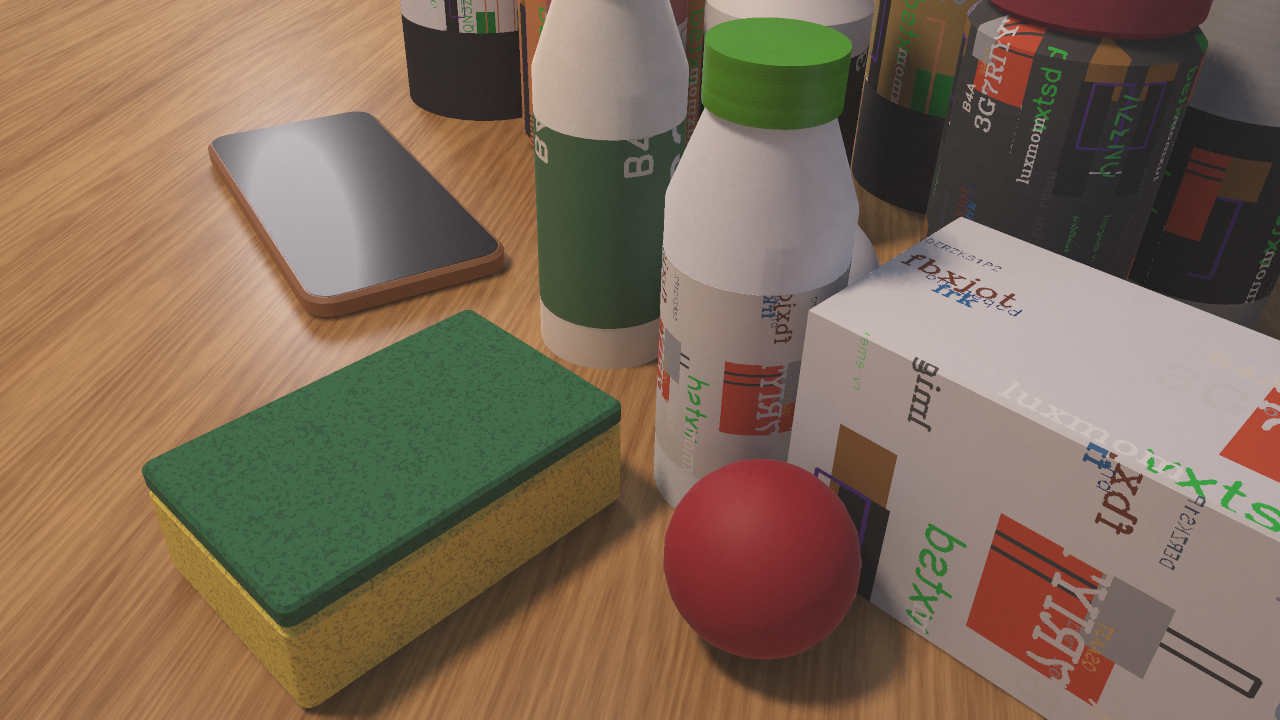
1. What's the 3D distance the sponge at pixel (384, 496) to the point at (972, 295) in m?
0.134 m
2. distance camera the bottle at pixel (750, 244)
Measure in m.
0.215 m
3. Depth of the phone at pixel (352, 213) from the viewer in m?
0.378 m
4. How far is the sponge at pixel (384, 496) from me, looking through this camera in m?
0.223 m
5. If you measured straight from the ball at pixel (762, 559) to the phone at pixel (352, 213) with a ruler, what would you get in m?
0.235 m
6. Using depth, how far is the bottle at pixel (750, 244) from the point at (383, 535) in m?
0.097 m
